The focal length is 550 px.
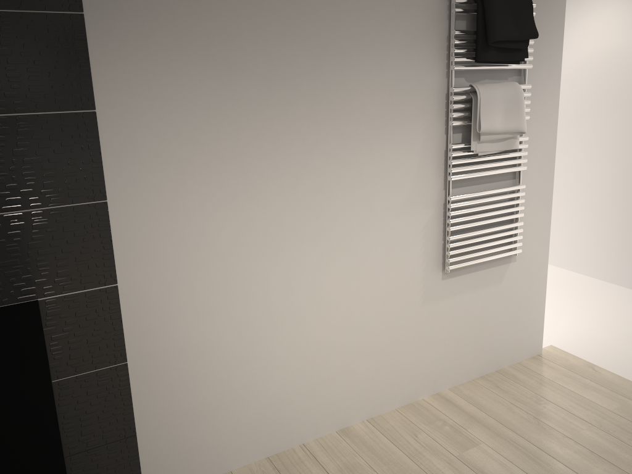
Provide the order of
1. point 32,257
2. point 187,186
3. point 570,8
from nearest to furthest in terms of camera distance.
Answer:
point 32,257 < point 187,186 < point 570,8

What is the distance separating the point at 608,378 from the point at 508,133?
1.35 m

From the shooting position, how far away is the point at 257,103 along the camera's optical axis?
1.91 m

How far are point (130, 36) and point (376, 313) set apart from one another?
1.44 m

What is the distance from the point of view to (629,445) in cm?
222

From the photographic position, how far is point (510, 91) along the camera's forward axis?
239cm

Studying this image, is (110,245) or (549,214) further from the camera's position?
(549,214)

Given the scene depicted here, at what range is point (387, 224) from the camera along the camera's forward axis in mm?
2294

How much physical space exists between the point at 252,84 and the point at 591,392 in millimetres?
2119

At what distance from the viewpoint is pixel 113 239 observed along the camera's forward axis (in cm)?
176

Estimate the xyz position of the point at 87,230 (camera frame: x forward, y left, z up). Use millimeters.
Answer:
(1714, 716, -36)

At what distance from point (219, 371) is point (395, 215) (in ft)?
3.11

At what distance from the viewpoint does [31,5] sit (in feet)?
5.02

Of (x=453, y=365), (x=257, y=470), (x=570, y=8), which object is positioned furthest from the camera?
(x=570, y=8)

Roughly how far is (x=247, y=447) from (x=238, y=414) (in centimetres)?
16

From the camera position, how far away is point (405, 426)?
2390 millimetres

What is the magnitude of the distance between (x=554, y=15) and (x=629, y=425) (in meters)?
1.86

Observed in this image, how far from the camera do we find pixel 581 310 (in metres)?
3.54

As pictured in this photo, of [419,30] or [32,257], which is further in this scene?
[419,30]

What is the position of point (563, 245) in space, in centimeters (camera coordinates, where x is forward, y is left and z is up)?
(429, -194, -21)

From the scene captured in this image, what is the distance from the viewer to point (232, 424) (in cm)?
211

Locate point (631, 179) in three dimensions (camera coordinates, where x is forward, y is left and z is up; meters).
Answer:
(3.74, -2.16, 0.27)

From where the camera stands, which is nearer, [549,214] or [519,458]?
[519,458]
